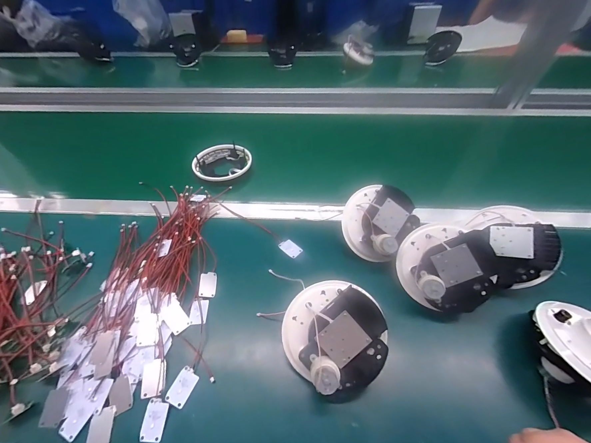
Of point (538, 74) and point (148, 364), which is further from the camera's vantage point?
point (538, 74)

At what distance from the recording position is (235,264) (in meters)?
0.43

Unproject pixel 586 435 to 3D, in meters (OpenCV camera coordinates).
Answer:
(0.344, 0.253, 0.303)

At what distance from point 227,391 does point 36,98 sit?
4.683ft

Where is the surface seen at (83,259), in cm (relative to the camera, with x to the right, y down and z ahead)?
(-35.8, 6.4, 43.2)

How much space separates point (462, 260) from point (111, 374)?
47.5 centimetres

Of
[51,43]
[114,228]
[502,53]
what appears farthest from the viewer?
[51,43]

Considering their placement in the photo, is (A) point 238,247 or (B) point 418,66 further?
(B) point 418,66

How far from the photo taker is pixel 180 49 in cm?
109.0

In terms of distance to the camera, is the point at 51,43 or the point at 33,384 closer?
the point at 33,384

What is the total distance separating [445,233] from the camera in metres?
0.37

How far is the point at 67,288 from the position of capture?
41.2 cm

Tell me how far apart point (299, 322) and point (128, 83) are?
1.45 meters

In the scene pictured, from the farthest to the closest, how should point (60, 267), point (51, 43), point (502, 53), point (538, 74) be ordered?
point (51, 43), point (502, 53), point (538, 74), point (60, 267)

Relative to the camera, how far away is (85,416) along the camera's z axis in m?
0.30

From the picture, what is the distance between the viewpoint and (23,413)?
0.30 m

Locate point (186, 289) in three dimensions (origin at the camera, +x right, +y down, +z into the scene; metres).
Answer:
(-0.167, 0.104, 0.395)

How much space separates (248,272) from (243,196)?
1.23m

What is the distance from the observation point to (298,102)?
55.19 inches

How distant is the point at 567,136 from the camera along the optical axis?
0.61 metres

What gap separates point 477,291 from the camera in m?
0.34

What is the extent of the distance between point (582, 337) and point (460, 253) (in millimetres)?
149

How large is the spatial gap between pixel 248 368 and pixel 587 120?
2.641ft
